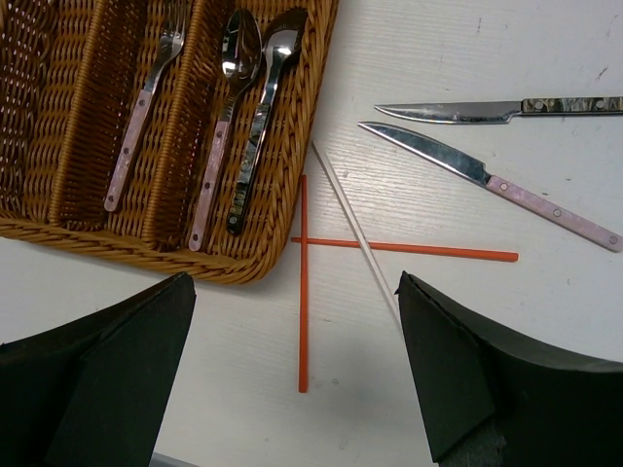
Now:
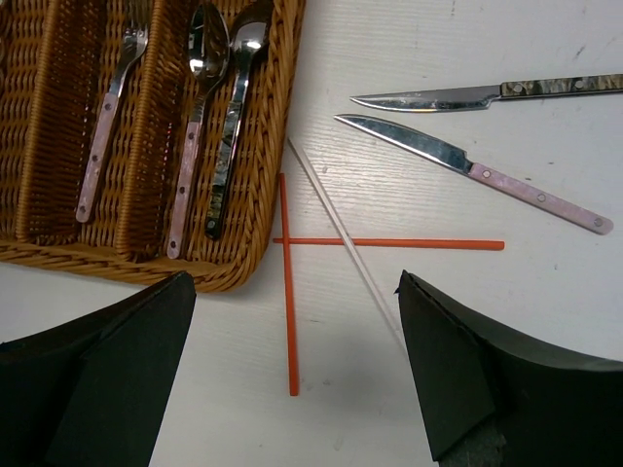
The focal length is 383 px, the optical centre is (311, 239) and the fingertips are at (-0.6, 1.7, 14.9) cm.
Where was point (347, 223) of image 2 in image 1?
[364, 227]
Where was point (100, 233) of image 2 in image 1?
[126, 222]
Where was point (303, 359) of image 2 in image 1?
[313, 357]
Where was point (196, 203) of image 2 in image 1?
[219, 199]
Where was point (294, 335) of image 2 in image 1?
[306, 333]
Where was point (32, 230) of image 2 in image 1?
[62, 215]
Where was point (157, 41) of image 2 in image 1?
[194, 42]
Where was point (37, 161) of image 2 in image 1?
[73, 151]
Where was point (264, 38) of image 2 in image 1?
[295, 45]
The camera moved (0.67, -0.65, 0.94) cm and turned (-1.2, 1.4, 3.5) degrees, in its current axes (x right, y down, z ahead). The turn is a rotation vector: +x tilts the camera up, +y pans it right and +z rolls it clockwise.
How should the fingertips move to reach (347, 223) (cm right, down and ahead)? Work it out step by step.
Match in image 1: (364, 227)
Lens distortion: small
Corrected for the turn = (364, 227) rotated by (1.2, -1.4, -3.5) degrees = (353, 216)
Parallax in y = 216 - 223 = -7 px, too small to triangulate
Depth ~ 32.2 cm
Right of the camera = (x - centre x) * depth / focal length = (347 - 311) * 32.2 / 383 = 3.0 cm
Down from the camera = (y - centre y) * depth / focal length = (223 - 239) * 32.2 / 383 = -1.3 cm
From the fingertips = (right, down, depth) - fingertips = (3.0, -1.3, 32.2) - (-0.6, 1.7, 14.9) = (3.6, -3.0, 17.3) cm
Between the fingers? no
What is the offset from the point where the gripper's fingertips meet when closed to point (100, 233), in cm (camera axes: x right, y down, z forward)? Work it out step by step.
Match in image 1: (126, 222)
Lens distortion: small
Corrected for the turn = (126, 222) rotated by (1.2, -1.4, -3.5) degrees = (113, 225)
Parallax in x = 113 - 100 = 13 px
Pixels from centre = 113 - 311 = -198 px
Depth = (focal length * move right - pixels from centre * move ahead) / parallax = (383 * 0.67 - (-198) * 0.94) / 13 = (256.61 - (-186.12)) / 13 = 442.73 / 13 = 34.1 cm
Right of the camera ~ -19.0 cm
Down from the camera ~ -0.6 cm
From the fingertips = (right, down, depth) - fingertips = (-19.0, -0.6, 34.1) - (-0.6, 1.7, 14.9) = (-18.4, -2.3, 19.2) cm
Between the fingers? no
